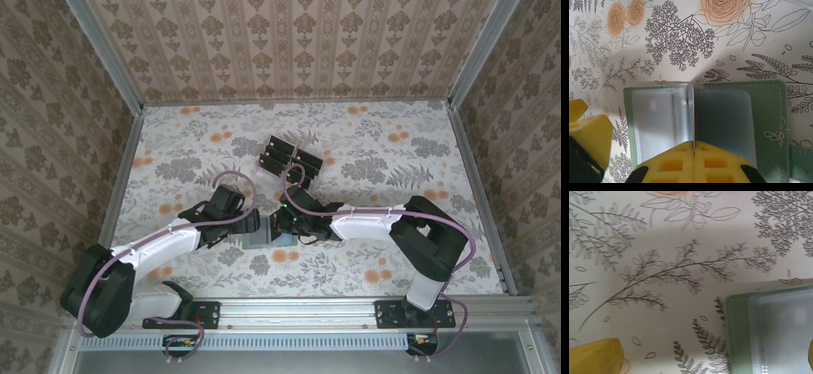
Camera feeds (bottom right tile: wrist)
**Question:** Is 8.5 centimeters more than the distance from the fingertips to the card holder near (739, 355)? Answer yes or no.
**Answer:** Yes.

